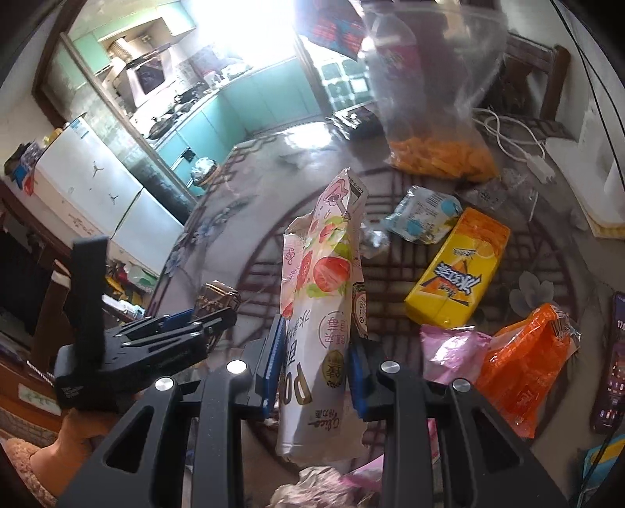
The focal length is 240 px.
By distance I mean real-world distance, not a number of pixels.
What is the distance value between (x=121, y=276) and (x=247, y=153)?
1.762 meters

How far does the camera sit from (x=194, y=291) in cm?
35.7

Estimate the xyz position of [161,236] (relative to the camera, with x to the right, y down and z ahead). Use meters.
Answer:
(-1.205, -0.215, 1.627)

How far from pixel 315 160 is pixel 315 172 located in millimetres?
40

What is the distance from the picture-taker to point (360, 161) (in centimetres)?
37.6

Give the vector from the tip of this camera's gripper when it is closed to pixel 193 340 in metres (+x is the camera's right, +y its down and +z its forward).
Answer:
(-0.081, 0.016, 0.012)

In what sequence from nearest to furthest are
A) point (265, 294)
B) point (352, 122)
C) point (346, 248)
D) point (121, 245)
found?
1. point (346, 248)
2. point (265, 294)
3. point (352, 122)
4. point (121, 245)

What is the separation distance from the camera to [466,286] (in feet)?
0.590

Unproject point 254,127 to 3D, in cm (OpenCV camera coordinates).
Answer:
(-71.6, -163.7, 251.7)

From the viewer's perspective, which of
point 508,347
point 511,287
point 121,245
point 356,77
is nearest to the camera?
point 508,347

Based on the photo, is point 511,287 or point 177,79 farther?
point 177,79

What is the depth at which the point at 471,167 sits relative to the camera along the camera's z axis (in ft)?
0.827

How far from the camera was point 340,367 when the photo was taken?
0.092 m

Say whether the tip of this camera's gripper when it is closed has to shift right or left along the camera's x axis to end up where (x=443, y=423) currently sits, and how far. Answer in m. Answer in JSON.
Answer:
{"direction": "right", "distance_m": 0.043}

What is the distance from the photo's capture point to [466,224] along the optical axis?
0.685 feet

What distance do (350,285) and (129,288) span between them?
87.49 inches

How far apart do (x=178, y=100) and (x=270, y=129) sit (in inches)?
46.91

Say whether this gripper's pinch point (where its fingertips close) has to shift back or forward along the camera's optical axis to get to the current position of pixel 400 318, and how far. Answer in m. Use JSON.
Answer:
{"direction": "forward", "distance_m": 0.097}

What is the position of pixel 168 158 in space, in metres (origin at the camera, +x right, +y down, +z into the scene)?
(-1.233, -0.896, 1.633)

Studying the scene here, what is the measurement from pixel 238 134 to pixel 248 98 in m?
0.468

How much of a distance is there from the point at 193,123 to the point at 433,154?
2353 mm

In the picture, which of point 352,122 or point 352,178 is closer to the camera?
point 352,178

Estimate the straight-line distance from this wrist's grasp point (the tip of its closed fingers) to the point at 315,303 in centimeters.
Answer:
3.4

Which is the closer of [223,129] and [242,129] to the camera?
[223,129]

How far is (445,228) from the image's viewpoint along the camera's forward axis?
0.788ft

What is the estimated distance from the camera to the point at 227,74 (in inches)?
77.37

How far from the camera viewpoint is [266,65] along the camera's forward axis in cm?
178.7
